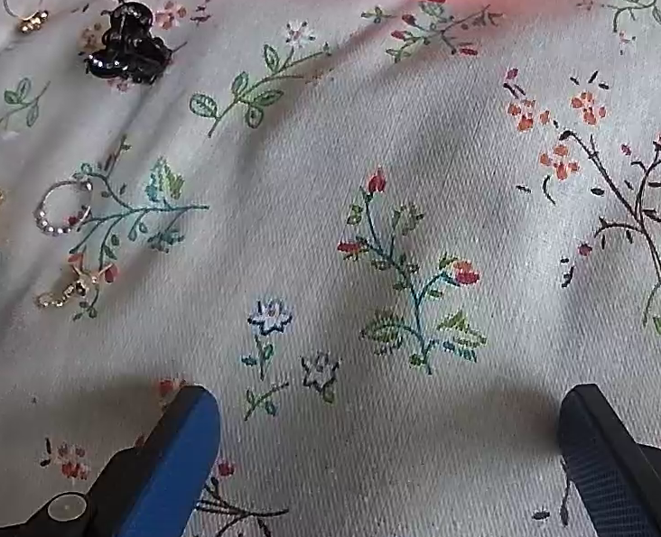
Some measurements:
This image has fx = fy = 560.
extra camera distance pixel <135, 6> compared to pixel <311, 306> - 2 cm
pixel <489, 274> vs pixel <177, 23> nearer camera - Pixel <489, 274>
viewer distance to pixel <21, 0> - 18 cm
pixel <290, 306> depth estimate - 13 cm
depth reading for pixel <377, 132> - 15 cm
